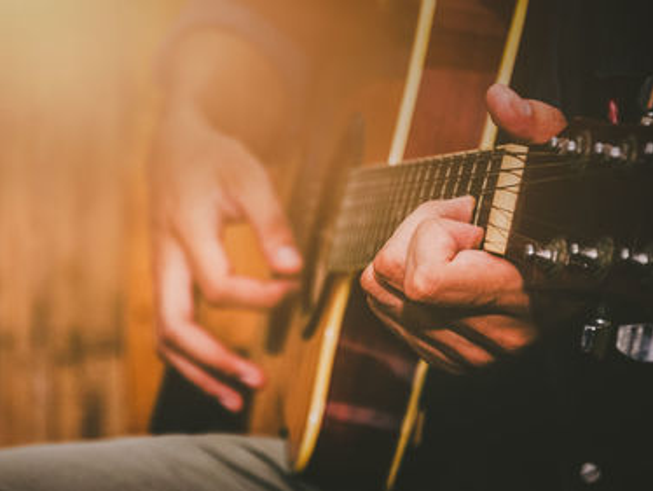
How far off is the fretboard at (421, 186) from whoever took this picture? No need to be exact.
The camera is 41 cm from the fretboard at (421, 186).
